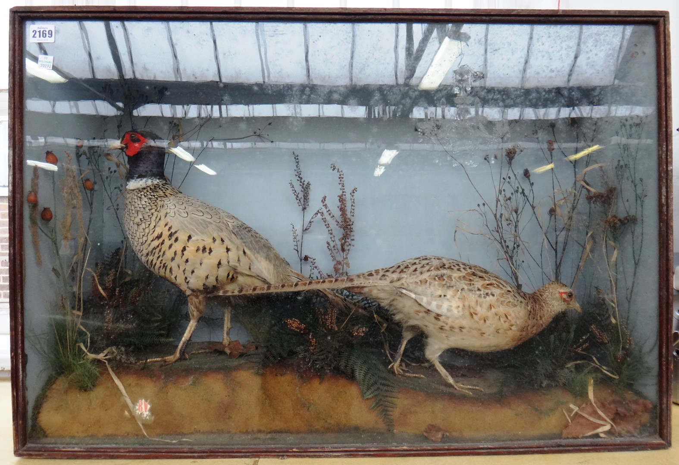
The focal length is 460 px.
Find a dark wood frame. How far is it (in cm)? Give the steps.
Location: (347, 16)
Opposite edges: (9, 234), (670, 211)
Apparent span = sqrt((670 - 9)^2 + (234 - 211)^2) = 661 px
Real span ≈ 92.0 cm
Depth = focal length * real span / apparent span = 460 * 92.0 / 661 = 64.0 cm
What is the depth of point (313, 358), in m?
0.648
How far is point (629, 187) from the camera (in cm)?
67.2
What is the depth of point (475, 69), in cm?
66.7
